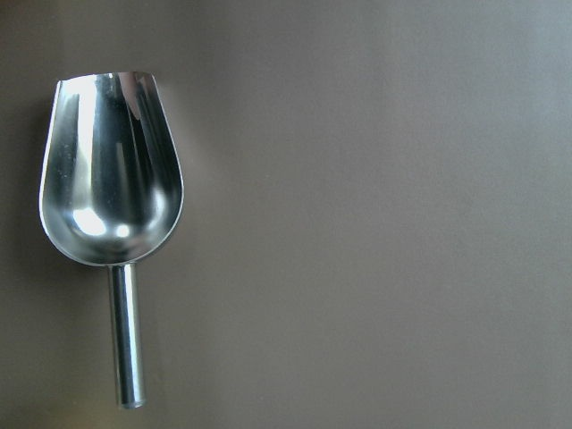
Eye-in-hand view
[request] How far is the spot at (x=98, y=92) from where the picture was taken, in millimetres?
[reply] Somewhere near 302 millimetres.
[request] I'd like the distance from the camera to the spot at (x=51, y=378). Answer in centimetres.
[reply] I'd estimate 32.2 centimetres.
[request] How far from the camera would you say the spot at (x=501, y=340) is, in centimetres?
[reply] It's 34.2 centimetres away.
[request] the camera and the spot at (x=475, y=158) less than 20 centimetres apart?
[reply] nope
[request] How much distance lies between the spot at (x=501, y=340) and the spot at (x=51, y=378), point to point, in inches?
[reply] Just about 14.3 inches.
